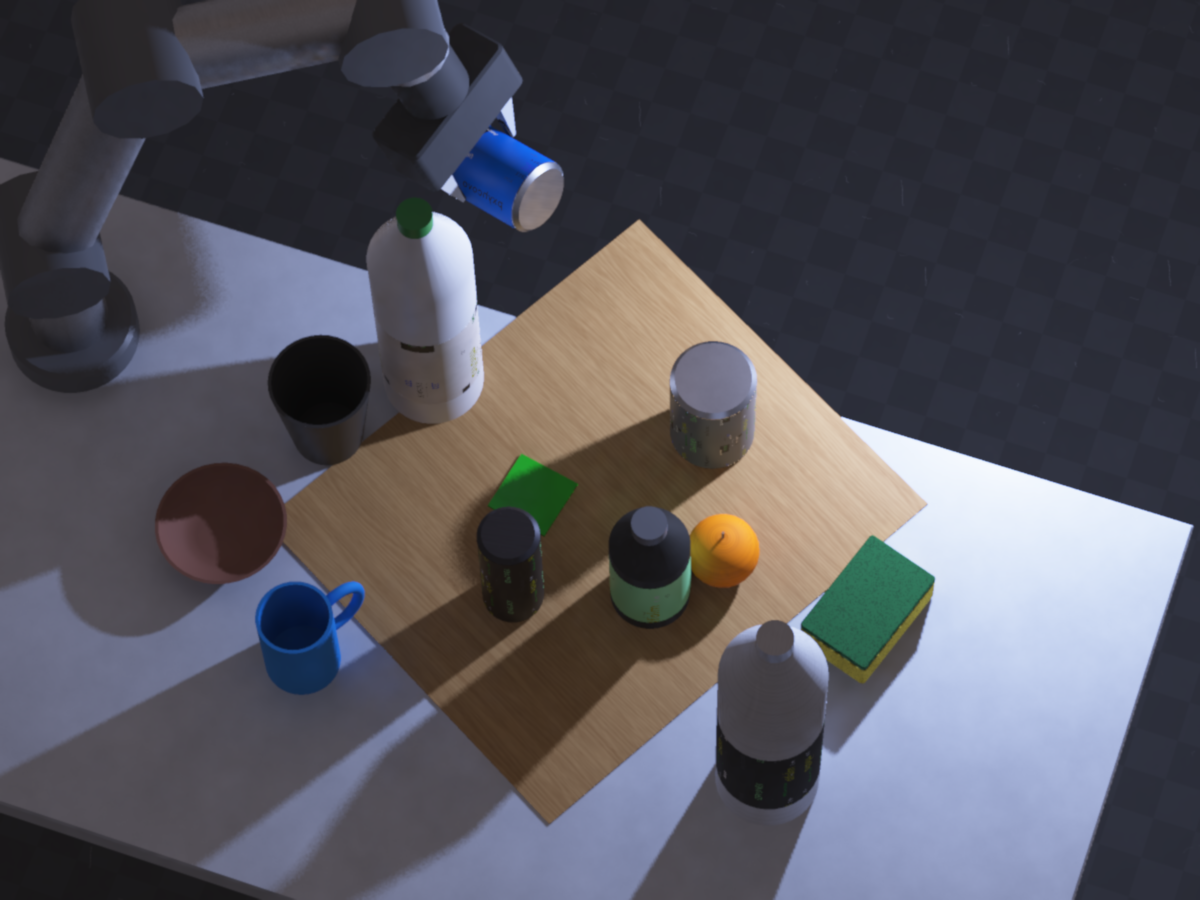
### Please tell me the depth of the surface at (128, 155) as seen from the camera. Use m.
3.50 m

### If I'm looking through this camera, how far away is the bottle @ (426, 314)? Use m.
3.59 m

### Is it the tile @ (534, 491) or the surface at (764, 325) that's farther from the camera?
the surface at (764, 325)

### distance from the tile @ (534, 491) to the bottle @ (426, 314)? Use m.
0.24 m

